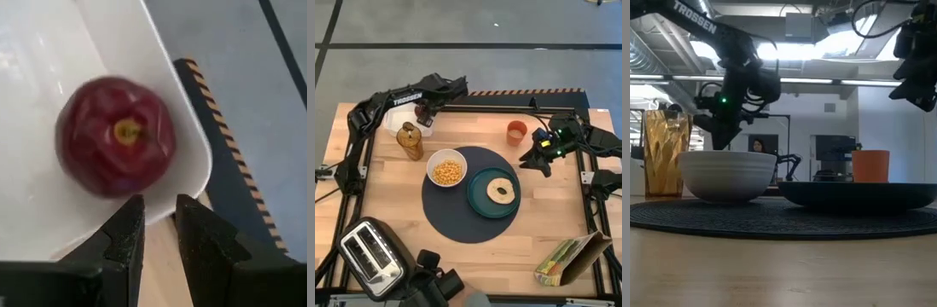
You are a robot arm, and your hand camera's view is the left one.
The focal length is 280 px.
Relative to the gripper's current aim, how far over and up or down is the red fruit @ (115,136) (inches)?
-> 0.7in left, 0.7in up
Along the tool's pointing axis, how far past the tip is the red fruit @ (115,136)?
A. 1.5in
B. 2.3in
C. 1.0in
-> A. 1.5in
